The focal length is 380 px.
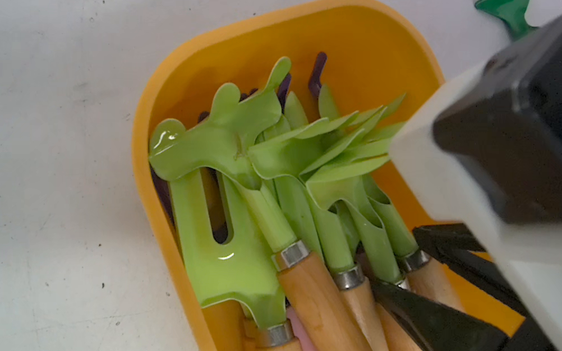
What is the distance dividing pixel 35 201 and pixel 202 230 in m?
0.09

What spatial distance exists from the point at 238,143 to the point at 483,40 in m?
0.25

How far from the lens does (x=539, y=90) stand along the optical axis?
0.09 m

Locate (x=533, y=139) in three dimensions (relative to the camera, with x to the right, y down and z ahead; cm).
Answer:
(5.2, -0.7, 9.0)

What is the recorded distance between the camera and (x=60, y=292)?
170mm

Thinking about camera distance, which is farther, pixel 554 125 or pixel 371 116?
pixel 371 116

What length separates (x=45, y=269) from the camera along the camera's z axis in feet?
0.55

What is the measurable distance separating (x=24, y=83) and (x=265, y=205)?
0.438 ft

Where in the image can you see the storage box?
(312,10)

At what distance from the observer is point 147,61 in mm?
202

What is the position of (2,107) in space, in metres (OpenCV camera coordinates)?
(-0.137, -0.031, 0.166)

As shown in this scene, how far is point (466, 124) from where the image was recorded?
9.9cm

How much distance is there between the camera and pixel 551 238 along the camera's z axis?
98 millimetres

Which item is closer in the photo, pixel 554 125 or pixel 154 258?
pixel 554 125

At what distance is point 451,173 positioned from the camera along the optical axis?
108 mm

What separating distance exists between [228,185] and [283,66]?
0.204 feet

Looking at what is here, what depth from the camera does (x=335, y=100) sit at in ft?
0.75
